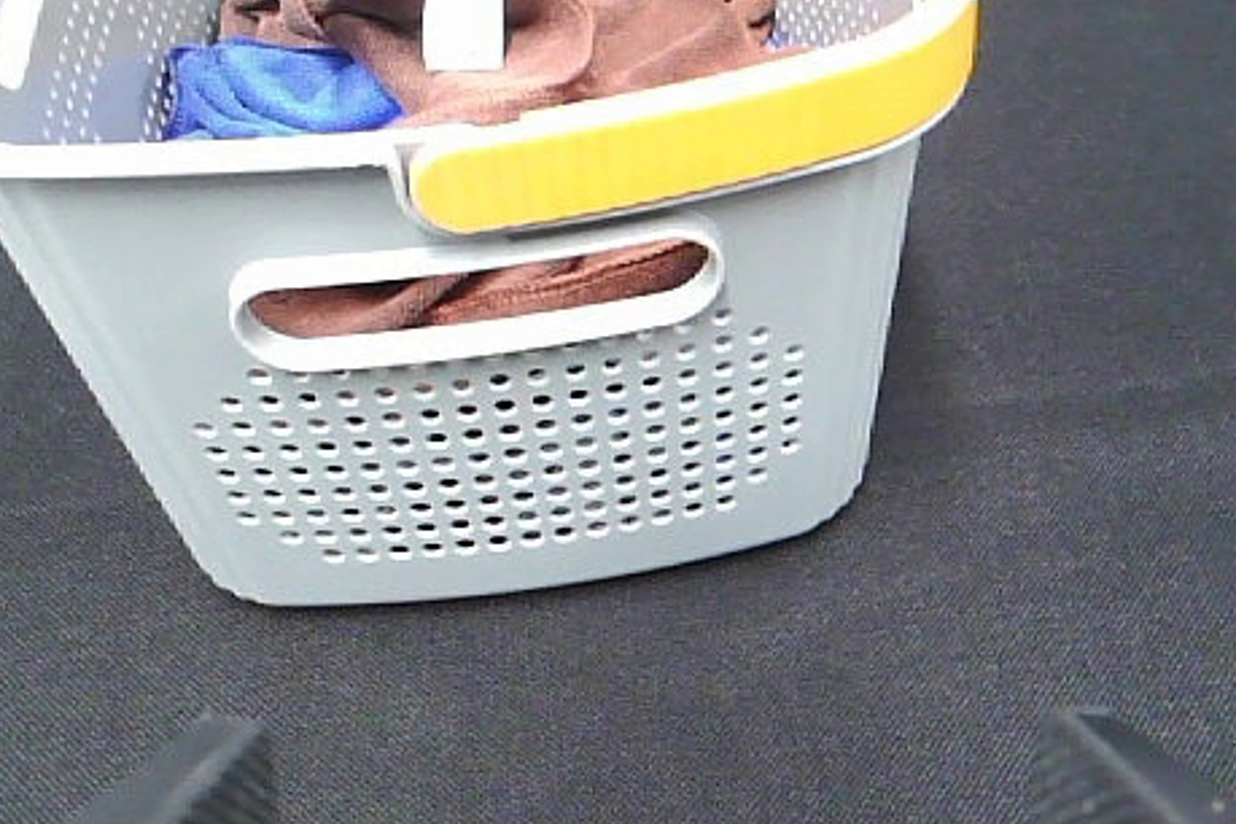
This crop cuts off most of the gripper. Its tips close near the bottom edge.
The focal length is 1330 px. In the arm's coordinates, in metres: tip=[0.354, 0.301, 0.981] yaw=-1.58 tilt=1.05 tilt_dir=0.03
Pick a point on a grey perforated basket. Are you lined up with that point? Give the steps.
Grey perforated basket: at (542, 440)
Spot straight below the gripper: below the picture
Gap right in the picture: about -0.035 m
Gap up in the picture: about 0.190 m
Picture right, in the arm's axes = (cos(yaw), sin(yaw)) = (cos(-1.58), sin(-1.58)) = (-0.009, -1.000)
Picture up, in the arm's axes = (-sin(yaw), cos(yaw)) = (1.000, -0.009)
Move = gap right * picture right + gap up * picture up = -0.035 * (-0.009, -1.000) + 0.190 * (1.000, -0.009) = (0.190, 0.033) m
New position = tip + move = (0.354, 0.301) + (0.190, 0.033) = (0.544, 0.334) m
Length of the move = sqrt(0.190^2 + 0.033^2) = 0.193 m
Lined up (within 0.02 m)? 0.193 >= 0.02, so no
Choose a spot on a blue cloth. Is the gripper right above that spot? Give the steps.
Blue cloth: at (276, 98)
Spot straight below the gripper: below the picture
Gap right in the picture: about -0.143 m
Gap up in the picture: about 0.367 m
Picture right, in the arm's axes = (cos(yaw), sin(yaw)) = (cos(-1.58), sin(-1.58)) = (-0.009, -1.000)
Picture up, in the arm's axes = (-sin(yaw), cos(yaw)) = (1.000, -0.009)
Move = gap right * picture right + gap up * picture up = -0.143 * (-0.009, -1.000) + 0.367 * (1.000, -0.009) = (0.368, 0.140) m
New position = tip + move = (0.354, 0.301) + (0.368, 0.140) = (0.722, 0.441) m
Length of the move = sqrt(0.368^2 + 0.140^2) = 0.394 m
Lined up (within 0.02 m)? 0.394 >= 0.02, so no
